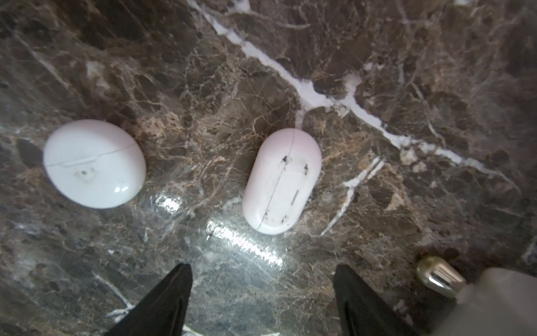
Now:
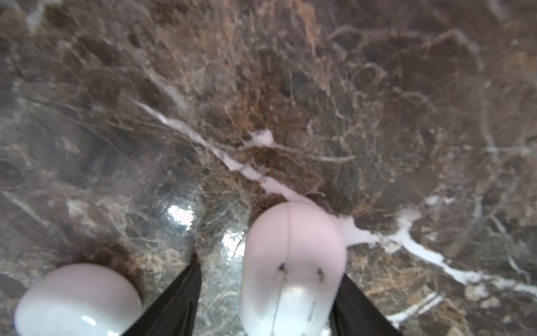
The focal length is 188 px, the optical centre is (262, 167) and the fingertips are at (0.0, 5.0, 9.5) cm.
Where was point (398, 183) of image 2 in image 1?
[343, 50]
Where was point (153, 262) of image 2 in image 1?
[156, 126]
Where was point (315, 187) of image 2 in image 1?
[283, 52]
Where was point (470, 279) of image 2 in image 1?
[403, 143]
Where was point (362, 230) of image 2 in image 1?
[319, 94]
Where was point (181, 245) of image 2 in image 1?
[180, 108]
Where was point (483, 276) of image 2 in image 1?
[412, 140]
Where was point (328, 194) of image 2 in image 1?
[293, 59]
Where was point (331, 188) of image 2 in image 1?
[294, 54]
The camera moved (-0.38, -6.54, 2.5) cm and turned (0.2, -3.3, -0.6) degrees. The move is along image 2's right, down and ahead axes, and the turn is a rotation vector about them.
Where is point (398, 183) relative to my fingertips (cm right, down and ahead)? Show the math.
Same point in image 1: (343, 50)
Lens distortion: small
Corrected for the turn = (343, 50) rotated by (-0.2, 3.3, 0.6) degrees = (357, 49)
Disparity in y = 49 - 183 = -134 px
Pixels from centre = 49 - 167 = -118 px
Depth = (focal length * move down - pixels from centre * move ahead) / disparity = (188 * (-6.54) - (-118) * 2.5) / (-134) = (-1229.52 - (-295)) / (-134) = -934.52 / (-134) = 7.0 cm
Right of the camera = (x - centre x) * depth / focal length = (398 - 262) * 7.0 / 188 = 5.1 cm
Down from the camera = (y - centre y) * depth / focal length = (183 - 167) * 7.0 / 188 = 0.6 cm
From the fingertips = (right, down, depth) - fingertips = (5.1, 0.6, 7.0) - (0.0, 5.0, 9.5) = (5.1, -4.4, -2.5) cm
Would the fingertips close on that exact spot? no
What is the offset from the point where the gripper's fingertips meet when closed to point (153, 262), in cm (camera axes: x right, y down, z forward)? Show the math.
Same point in image 1: (156, 126)
Lens distortion: small
Corrected for the turn = (156, 126) rotated by (-0.2, 3.3, 0.6) degrees = (170, 127)
Disparity in y = 127 - 262 = -135 px
Pixels from centre = 127 - 167 = -40 px
Depth = (focal length * move down - pixels from centre * move ahead) / disparity = (188 * (-6.54) - (-40) * 2.5) / (-135) = (-1229.52 - (-100)) / (-135) = -1129.52 / (-135) = 8.4 cm
Right of the camera ~ -4.8 cm
Down from the camera ~ 3.9 cm
From the fingertips = (right, down, depth) - fingertips = (-4.8, 3.9, 8.4) - (0.0, 5.0, 9.5) = (-4.8, -1.1, -1.1) cm
Would the fingertips close on that exact spot? maybe
